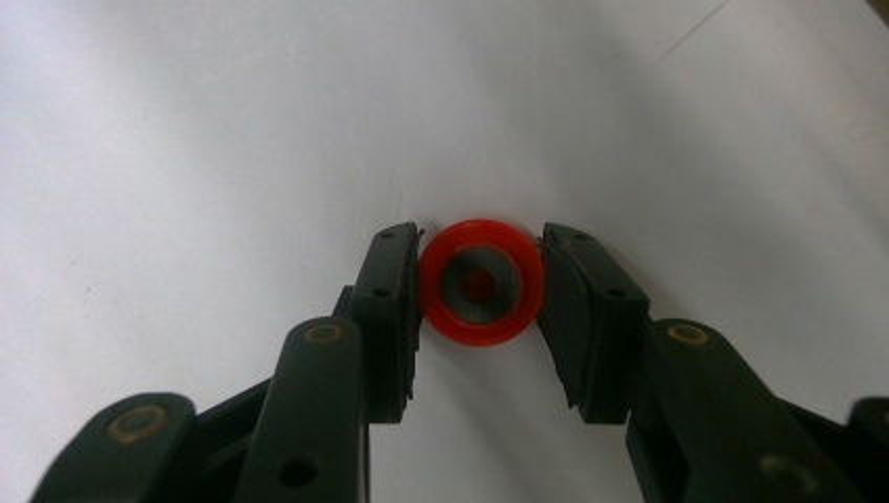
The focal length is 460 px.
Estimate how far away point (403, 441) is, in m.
0.114
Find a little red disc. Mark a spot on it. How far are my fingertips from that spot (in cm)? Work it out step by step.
Where the fingertips would meet: at (479, 286), depth ≈ 11.2 cm
Little red disc: at (479, 260), depth ≈ 9.0 cm
Ahead = object depth − fingertip depth = 9.0 − 11.2 = -2.2 cm
Right of the fingertips ≈ -0.2 cm
Down from the fingertips ≈ -0.7 cm
Straight-line distance = √(ahead² + right² + down²) = √((-2.2)² + (-0.2)² + (-0.7)²) = 2.3 cm
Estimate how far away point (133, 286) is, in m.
0.116
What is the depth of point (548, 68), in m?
0.108
